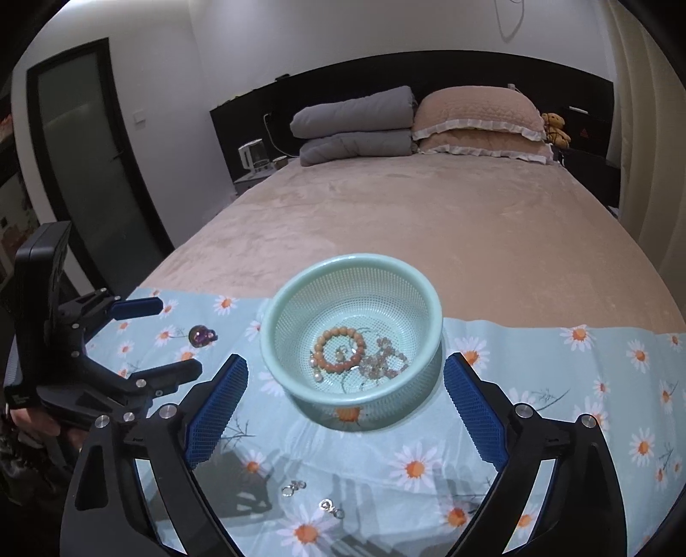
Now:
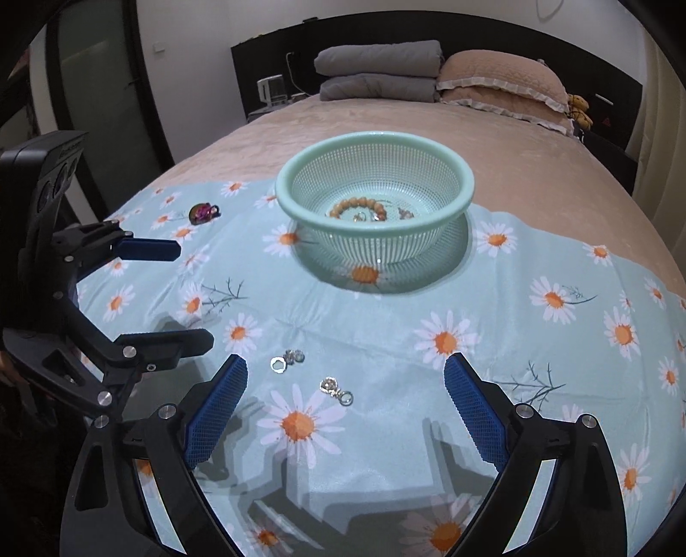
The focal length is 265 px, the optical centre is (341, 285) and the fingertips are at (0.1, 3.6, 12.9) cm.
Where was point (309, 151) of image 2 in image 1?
[288, 288]
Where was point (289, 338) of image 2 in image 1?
[292, 470]
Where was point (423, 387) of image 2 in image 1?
[398, 503]
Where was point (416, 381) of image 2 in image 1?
[391, 499]
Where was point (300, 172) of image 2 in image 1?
[281, 314]
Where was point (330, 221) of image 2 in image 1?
[312, 394]
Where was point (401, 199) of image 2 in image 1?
[379, 321]
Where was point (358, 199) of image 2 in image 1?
[339, 329]
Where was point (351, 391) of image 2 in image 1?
[343, 509]
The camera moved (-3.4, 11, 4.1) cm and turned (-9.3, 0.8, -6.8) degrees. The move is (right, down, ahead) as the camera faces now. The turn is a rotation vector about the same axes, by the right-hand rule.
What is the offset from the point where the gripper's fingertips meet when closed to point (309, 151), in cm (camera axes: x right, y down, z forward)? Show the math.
In image 1: (288, 288)
Lens distortion: too large to triangulate
Depth ≈ 30.0 cm
Right of the camera ≈ -4.0 cm
Down from the camera ≈ -16.8 cm
From the fingertips = (right, down, depth) - fingertips = (-4.0, -16.8, 30.0) - (0.1, 3.6, 12.9) = (-4.1, -20.4, 17.1) cm
Between the fingers? no
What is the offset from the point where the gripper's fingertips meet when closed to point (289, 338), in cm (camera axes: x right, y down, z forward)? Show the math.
In image 1: (292, 470)
Lens distortion: too large to triangulate
Depth ≈ 22.3 cm
Right of the camera ≈ -4.5 cm
Down from the camera ≈ 4.6 cm
From the fingertips = (right, down, depth) - fingertips = (-4.5, 4.6, 22.3) - (0.1, 3.6, 12.9) = (-4.6, 1.0, 9.4) cm
Between the fingers? no
